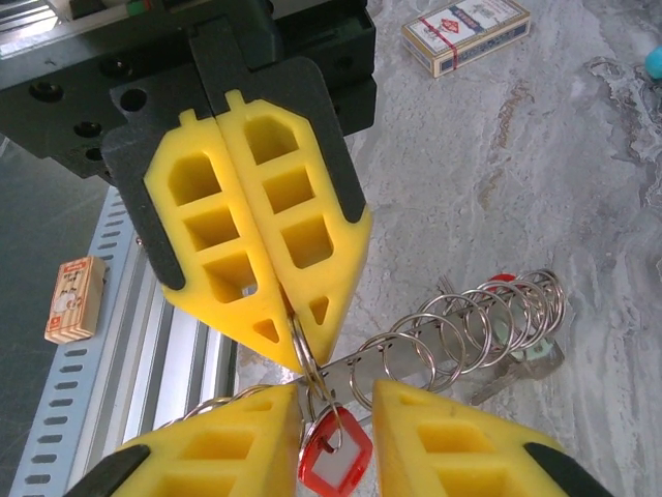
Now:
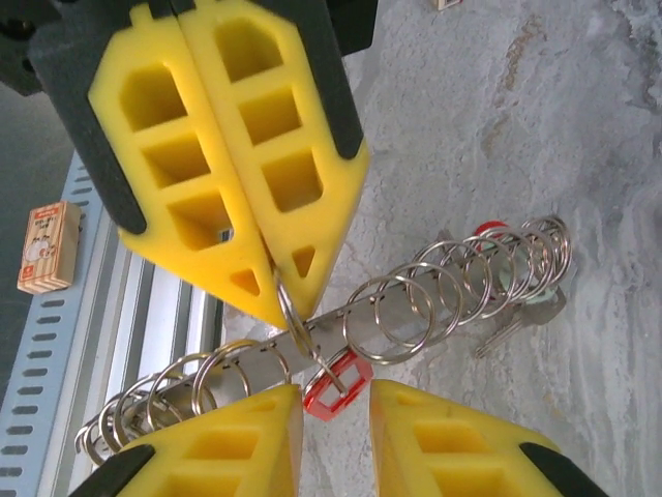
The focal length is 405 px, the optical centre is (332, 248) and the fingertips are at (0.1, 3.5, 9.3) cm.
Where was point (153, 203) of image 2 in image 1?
[191, 263]
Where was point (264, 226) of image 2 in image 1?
[284, 280]
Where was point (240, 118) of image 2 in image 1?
[264, 192]
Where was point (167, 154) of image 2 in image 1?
[203, 223]
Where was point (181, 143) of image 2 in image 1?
[215, 214]
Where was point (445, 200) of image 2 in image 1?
[446, 250]
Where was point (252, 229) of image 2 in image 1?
[274, 283]
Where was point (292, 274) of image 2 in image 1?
[309, 321]
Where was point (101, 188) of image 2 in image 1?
[150, 252]
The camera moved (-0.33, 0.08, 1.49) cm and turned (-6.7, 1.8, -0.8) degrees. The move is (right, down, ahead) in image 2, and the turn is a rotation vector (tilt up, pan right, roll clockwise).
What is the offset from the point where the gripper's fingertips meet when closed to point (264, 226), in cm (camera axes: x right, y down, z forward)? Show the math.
Match in image 1: (284, 280)
Lens distortion: small
Without the rotation = (284, 280) rotated by (6.7, -1.8, 0.8) degrees = (271, 232)
Shift in x = 271 − 264 = 7 px, too small to triangulate
Depth ≈ 7.9 cm
Right of the camera = (x − centre x) × depth ÷ focal length = (264 − 332) × 7.9 ÷ 405 = -1.3 cm
Down from the camera = (y − centre y) × depth ÷ focal length = (226 − 248) × 7.9 ÷ 405 = -0.4 cm
Offset = (right, down, depth) − fingertips = (-1.3, -0.4, 7.9) − (0.1, 3.5, 9.3) = (-1.4, -3.9, -1.4) cm
Between the fingers? no
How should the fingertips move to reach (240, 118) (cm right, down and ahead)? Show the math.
Match in image 1: (264, 192)
Lens distortion: small
Without the rotation = (264, 192) rotated by (6.7, -1.8, 0.8) degrees = (250, 141)
Shift in y = 141 − 118 = 23 px
Pixels from centre = 141 − 248 = -107 px
Depth = (focal length × move down − pixels from centre × move ahead) ÷ shift = (405 × 0.08 − (-107) × 1.49) ÷ 23 = (32.4 − (-159.43)) ÷ 23 = 191.83 ÷ 23 = 8.3 cm
Right of the camera = (x − centre x) × depth ÷ focal length = (240 − 332) × 8.3 ÷ 405 = -1.9 cm
Down from the camera = (y − centre y) × depth ÷ focal length = (118 − 248) × 8.3 ÷ 405 = -2.7 cm
Offset = (right, down, depth) − fingertips = (-1.9, -2.7, 8.3) − (0.1, 3.5, 9.3) = (-2.0, -6.2, -1.0) cm
Between the fingers? no
